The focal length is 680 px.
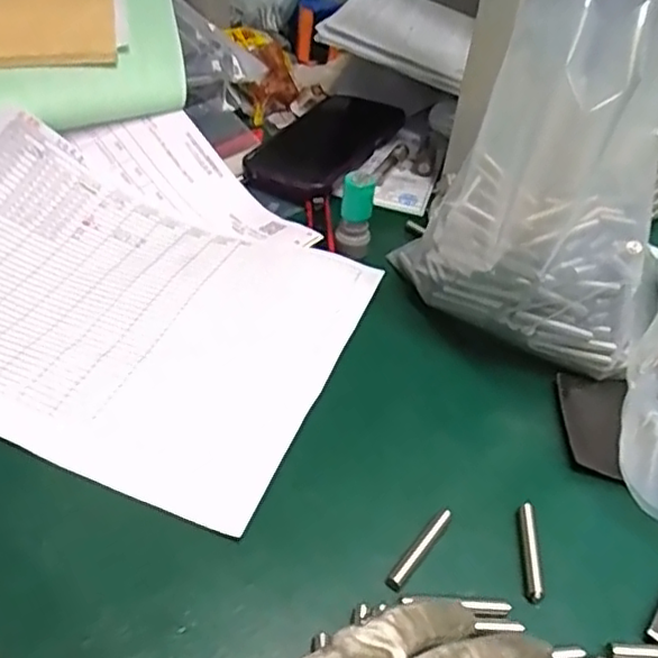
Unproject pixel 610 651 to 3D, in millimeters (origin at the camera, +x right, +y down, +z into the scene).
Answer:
(120, 138, 292)

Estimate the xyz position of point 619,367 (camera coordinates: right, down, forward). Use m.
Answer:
(0.173, 0.023, 0.406)

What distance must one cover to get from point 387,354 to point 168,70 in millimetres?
278

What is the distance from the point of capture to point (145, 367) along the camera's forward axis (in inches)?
15.34

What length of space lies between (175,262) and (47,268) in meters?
0.08

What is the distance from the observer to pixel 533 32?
0.33m

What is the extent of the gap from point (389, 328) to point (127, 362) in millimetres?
158

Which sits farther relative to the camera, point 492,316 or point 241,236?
point 241,236

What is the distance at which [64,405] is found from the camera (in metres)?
0.37

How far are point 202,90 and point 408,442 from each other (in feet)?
1.25

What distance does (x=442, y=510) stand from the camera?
335 millimetres

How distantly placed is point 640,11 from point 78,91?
0.37 metres

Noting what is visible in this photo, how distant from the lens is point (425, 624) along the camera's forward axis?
10.72 inches

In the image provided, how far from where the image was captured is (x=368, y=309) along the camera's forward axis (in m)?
0.43

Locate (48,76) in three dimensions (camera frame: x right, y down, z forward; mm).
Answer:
(-199, -179, 484)

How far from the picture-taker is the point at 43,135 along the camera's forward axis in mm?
474

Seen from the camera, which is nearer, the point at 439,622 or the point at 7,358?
the point at 439,622

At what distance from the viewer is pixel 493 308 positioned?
39.2 centimetres

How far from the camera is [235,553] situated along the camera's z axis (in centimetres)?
31.7

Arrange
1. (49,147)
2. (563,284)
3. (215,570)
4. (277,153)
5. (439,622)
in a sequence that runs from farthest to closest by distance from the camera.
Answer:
(277,153), (49,147), (563,284), (215,570), (439,622)

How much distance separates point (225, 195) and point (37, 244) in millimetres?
137

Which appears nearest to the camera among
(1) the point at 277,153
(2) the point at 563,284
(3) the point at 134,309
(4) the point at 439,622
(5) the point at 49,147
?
(4) the point at 439,622

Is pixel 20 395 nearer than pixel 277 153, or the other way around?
pixel 20 395
